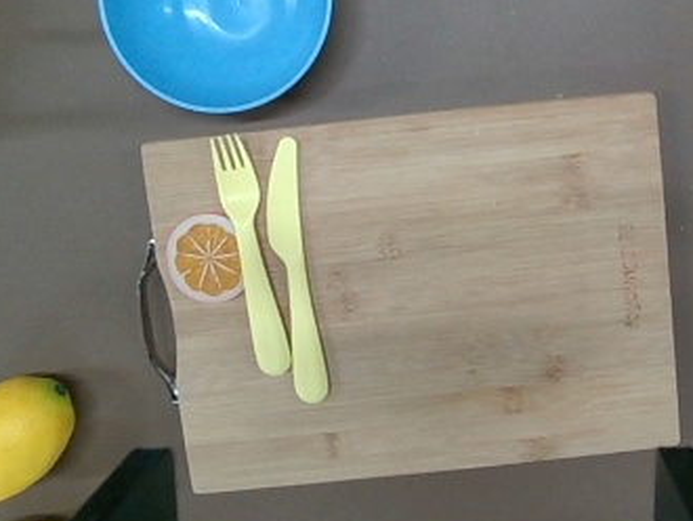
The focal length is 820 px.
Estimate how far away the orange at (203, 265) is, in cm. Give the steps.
Real size ≈ 5.6 cm
Endpoints: (203, 215), (203, 301)
Size in the image = 301 − 215 = 86 px
Distance from the camera = focal length × real size / size in the image = 820 × 5.6 / 86 = 53.4 cm
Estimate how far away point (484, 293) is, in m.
0.530
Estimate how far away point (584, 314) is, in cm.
53.2
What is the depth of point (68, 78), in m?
0.522
